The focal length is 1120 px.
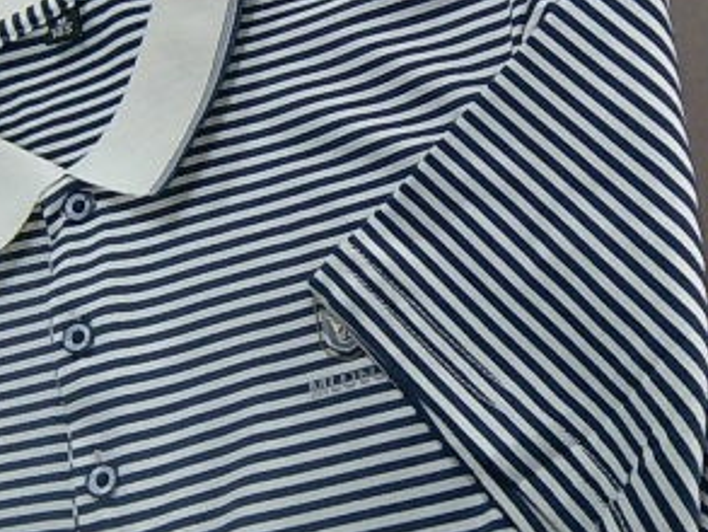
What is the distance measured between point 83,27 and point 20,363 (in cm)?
13.1

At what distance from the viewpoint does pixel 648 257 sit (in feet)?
1.024

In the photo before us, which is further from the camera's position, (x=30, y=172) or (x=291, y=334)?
(x=30, y=172)

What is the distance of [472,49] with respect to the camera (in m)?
0.372

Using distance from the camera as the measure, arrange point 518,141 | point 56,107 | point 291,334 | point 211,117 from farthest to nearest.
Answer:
point 56,107, point 211,117, point 291,334, point 518,141

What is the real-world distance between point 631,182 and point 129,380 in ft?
0.606

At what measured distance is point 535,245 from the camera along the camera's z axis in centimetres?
33.4

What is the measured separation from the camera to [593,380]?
12.56 inches

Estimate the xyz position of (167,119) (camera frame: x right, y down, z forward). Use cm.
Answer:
(-6.6, -5.3, 41.0)

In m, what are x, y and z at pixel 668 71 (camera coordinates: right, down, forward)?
(0.094, -0.059, 0.326)

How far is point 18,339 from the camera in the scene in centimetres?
41.9

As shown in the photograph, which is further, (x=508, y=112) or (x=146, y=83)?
(x=146, y=83)

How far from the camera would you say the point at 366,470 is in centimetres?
35.0

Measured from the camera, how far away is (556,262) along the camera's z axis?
330mm

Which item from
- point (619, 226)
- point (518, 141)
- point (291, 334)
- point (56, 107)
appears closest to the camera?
point (619, 226)

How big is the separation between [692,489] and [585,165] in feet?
0.332

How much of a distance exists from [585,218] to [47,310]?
0.202 metres

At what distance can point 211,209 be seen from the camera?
40.1 centimetres

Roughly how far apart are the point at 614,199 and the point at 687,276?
1.33 inches

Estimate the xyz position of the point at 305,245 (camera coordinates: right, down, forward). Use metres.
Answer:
(-0.016, -0.007, 0.380)

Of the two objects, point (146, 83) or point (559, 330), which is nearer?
point (559, 330)

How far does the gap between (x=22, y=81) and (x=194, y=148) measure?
0.297 ft

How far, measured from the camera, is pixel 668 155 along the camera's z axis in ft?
1.042
